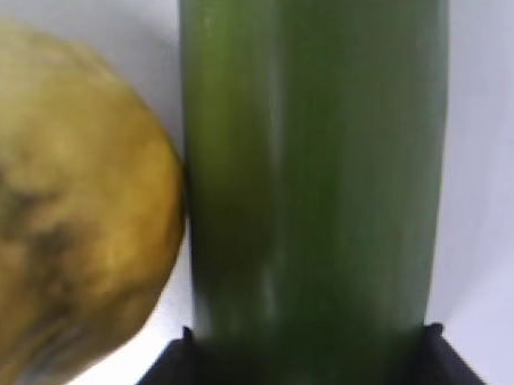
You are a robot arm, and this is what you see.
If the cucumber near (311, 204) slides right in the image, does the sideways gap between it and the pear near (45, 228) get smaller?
no
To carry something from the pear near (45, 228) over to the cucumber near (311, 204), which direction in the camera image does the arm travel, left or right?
right
